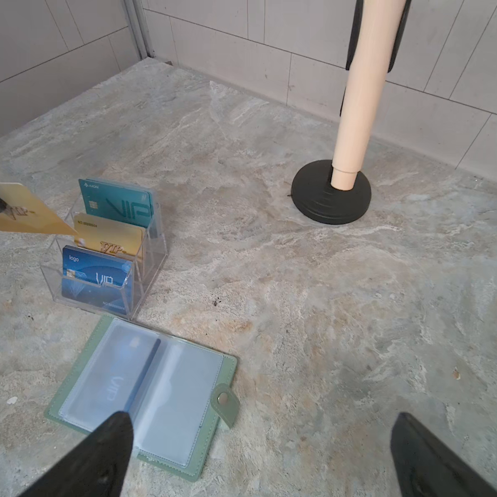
Advance the TCP 30 cm along its approach direction: would it remain short of the tan credit card at (17,213)? Yes or no?

no

What's the approach distance from the fingertips to the light blue credit card at (112,379) (cm)?

14.0 cm

What lateral correction lines the TCP up with the light blue credit card at (112,379) (cm)?

left 13.8 cm

What would it take, sideways and vertically, for the arm to point at the tan credit card at (17,213) (cm)?

left 17.8 cm; up 2.7 cm

